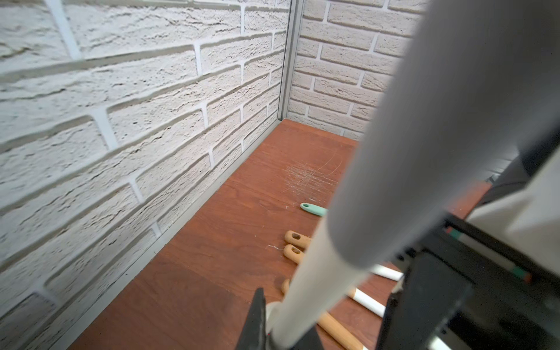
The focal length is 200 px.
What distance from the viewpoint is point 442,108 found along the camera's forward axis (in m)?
0.03

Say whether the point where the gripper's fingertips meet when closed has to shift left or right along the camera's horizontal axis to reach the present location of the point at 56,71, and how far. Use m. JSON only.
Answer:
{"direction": "left", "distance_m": 0.188}

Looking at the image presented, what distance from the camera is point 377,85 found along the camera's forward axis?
597 millimetres

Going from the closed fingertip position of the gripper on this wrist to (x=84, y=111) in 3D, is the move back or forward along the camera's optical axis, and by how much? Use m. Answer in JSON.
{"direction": "forward", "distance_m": 0.100}

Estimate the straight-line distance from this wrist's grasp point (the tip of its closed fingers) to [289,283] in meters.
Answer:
0.24

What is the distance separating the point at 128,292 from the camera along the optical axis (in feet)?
0.93

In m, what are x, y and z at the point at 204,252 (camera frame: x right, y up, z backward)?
(-0.122, -0.114, -0.334)

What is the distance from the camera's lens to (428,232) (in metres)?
0.10

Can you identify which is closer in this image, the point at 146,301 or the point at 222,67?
the point at 146,301

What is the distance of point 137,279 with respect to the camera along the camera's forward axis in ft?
0.97

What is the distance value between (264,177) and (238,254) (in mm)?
198

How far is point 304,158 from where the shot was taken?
0.56 m

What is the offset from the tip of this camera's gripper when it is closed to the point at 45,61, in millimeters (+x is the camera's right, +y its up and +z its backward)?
(-189, 142, -66)

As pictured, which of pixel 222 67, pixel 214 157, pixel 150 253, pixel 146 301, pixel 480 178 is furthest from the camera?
pixel 214 157

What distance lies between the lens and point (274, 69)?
0.58 meters

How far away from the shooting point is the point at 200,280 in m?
0.30

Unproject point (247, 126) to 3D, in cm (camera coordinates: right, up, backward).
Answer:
(-7.8, 13.7, -53.4)

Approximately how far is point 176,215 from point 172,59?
0.25m

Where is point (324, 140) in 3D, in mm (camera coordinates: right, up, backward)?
(161, 122, -646)

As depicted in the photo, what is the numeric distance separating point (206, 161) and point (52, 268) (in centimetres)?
25.5

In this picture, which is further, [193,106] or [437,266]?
[193,106]

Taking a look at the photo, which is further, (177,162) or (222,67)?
(222,67)

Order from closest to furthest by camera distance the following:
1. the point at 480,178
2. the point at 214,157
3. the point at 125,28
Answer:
1. the point at 480,178
2. the point at 125,28
3. the point at 214,157

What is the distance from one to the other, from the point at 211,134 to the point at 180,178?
0.338 feet

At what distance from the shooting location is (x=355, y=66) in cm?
59.1

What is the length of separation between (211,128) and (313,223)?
0.27 meters

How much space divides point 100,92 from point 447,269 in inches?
12.20
